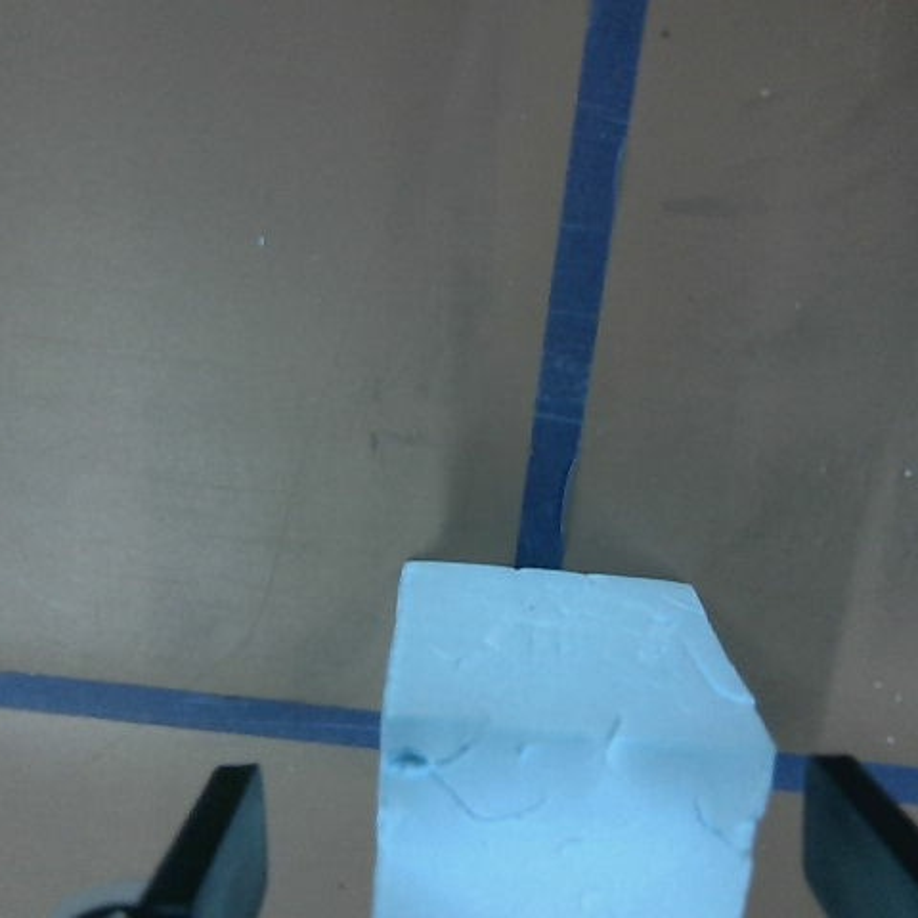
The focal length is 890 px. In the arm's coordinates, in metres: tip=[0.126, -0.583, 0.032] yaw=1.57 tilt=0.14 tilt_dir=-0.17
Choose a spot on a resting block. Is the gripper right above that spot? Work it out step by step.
Resting block: at (580, 750)
Going straight down, the gripper lands at: (529, 781)
Offset right in the image ≈ 0.007 m
Offset up in the image ≈ 0.021 m
Image right, in the arm's axes = (cos(yaw), sin(yaw)) = (cos(1.57), sin(1.57)) = (0.001, 1.000)
Image up, in the arm's axes = (-sin(yaw), cos(yaw)) = (-1.000, 0.001)
Move = offset right × image right + offset up × image up = 0.007 × (0.001, 1.000) + 0.021 × (-1.000, 0.001) = (-0.021, 0.007) m
Target = tip + move = (0.126, -0.583) + (-0.021, 0.007) = (0.105, -0.576) m
Distance to move = √((-0.021)² + 0.007²) = 0.022 m
Lined up (within 0.02 m)? 0.022 ≥ 0.02, so no
